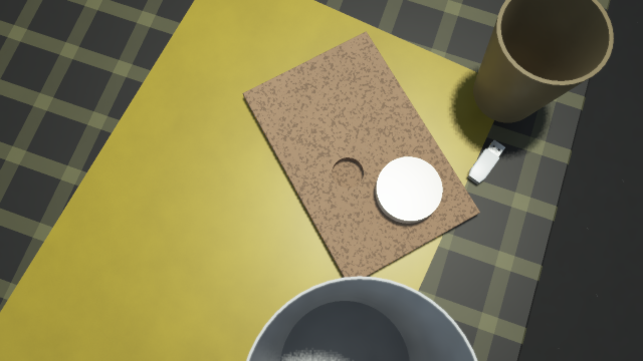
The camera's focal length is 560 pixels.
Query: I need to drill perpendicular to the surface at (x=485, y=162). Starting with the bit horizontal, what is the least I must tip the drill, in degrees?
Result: 90
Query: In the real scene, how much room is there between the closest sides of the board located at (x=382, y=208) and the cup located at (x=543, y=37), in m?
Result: 0.053
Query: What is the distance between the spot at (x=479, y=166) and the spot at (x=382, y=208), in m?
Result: 0.094
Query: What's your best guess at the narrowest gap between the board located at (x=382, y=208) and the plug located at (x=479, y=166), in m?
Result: 0.009
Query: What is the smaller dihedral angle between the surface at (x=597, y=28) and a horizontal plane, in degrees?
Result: 83
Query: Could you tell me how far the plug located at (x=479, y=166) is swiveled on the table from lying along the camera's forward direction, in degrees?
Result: 38
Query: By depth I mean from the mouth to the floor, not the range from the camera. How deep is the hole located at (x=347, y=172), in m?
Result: 0.008
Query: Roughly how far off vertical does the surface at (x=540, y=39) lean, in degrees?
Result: 7
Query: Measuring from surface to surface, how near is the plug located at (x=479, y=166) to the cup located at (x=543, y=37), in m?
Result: 0.020
